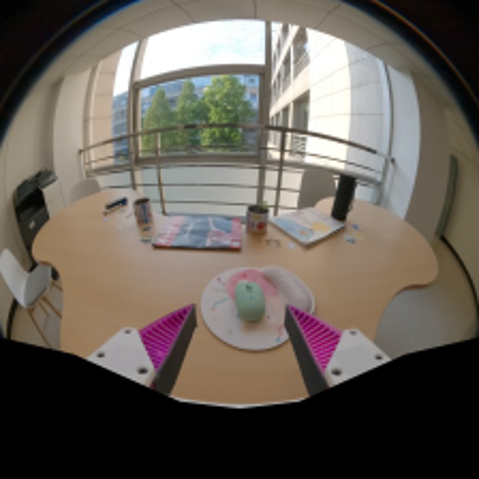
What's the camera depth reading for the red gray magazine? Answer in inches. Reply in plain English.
It's roughly 24.0 in from the lens.
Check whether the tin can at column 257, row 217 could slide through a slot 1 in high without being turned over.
No
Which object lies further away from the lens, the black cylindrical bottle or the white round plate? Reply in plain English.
The black cylindrical bottle, I'd say.
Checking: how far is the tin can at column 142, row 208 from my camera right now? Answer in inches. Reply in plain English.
Approximately 24.8 in.
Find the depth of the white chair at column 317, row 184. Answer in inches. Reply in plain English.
Maybe 55.6 in.
